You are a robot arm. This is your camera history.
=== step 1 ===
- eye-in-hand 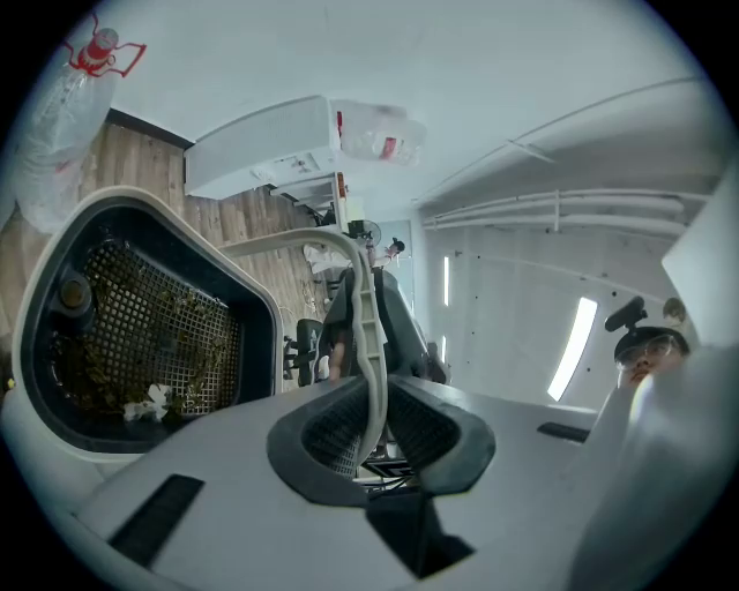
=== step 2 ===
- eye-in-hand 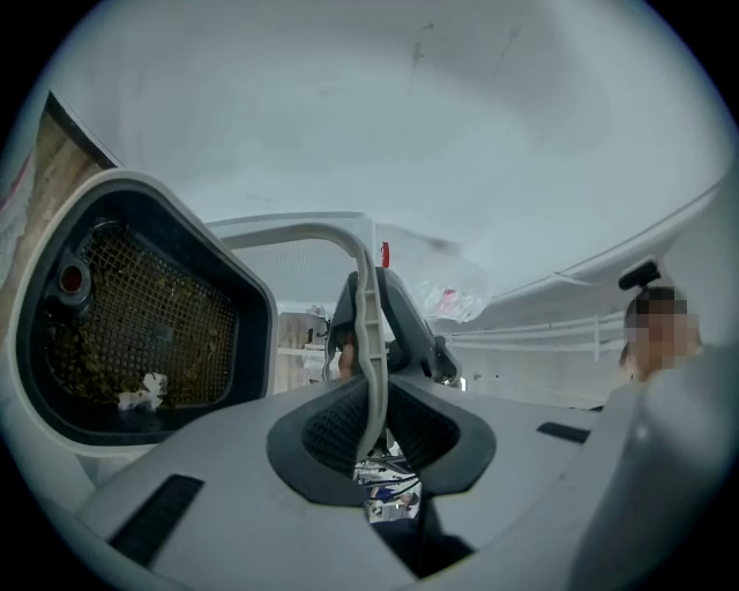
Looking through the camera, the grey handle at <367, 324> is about 0.1 m away.
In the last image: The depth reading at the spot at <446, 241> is 0.6 m.
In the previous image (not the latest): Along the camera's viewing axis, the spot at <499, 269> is 2.8 m out.
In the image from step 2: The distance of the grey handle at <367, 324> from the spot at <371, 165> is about 0.4 m.
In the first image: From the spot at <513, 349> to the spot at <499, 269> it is 1.5 m.
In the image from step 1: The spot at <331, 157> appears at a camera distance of 0.7 m.
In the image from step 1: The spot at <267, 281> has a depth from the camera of 1.5 m.
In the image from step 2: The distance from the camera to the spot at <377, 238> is 0.6 m.
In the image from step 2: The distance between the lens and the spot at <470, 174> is 0.3 m.
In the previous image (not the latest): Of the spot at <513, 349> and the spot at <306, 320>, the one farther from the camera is the spot at <513, 349>.
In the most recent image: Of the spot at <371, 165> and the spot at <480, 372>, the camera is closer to the spot at <371, 165>.
